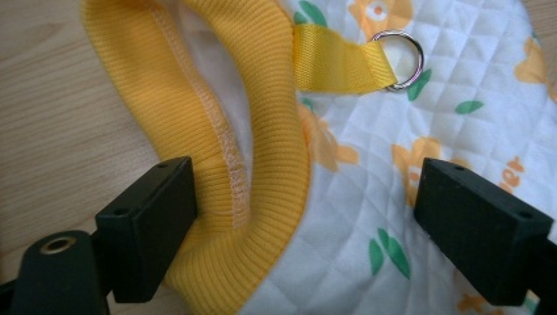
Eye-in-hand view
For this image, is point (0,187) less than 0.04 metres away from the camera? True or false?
False

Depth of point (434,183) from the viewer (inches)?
Approximately 3.3 inches.

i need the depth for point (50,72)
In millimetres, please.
121 millimetres from the camera.

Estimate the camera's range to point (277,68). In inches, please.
Its depth is about 3.2 inches.

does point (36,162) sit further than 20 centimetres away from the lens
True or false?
False

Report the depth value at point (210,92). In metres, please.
The depth is 0.097 metres.

